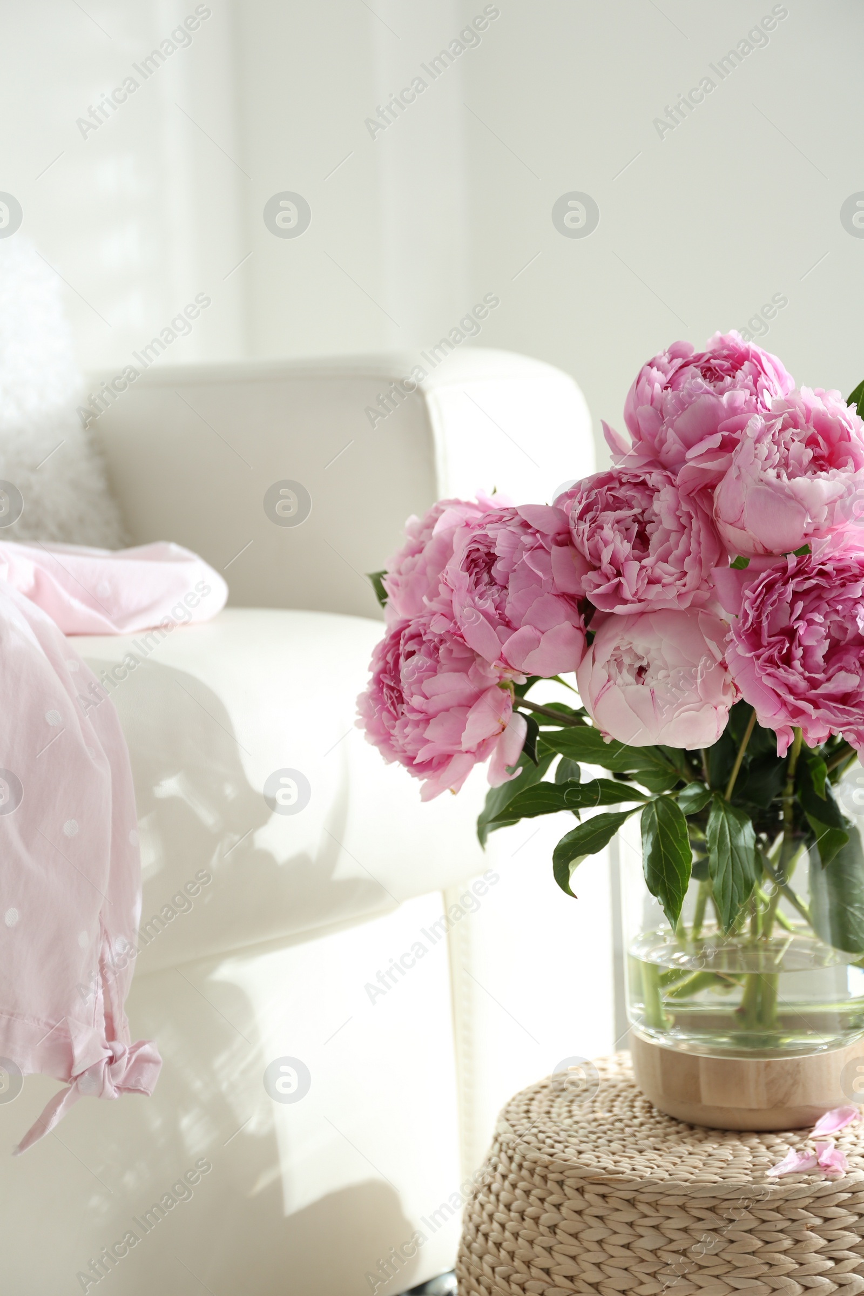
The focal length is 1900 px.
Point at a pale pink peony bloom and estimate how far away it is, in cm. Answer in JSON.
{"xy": [439, 707], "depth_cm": 125.7}
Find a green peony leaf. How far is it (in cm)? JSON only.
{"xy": [569, 797], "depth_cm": 134.5}
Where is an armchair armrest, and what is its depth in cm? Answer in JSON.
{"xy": [333, 457], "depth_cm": 191.3}
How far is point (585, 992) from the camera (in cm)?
189.9
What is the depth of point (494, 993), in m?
1.81
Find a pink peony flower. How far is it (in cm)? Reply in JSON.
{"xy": [697, 407], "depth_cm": 122.6}
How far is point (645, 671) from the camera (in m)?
1.21
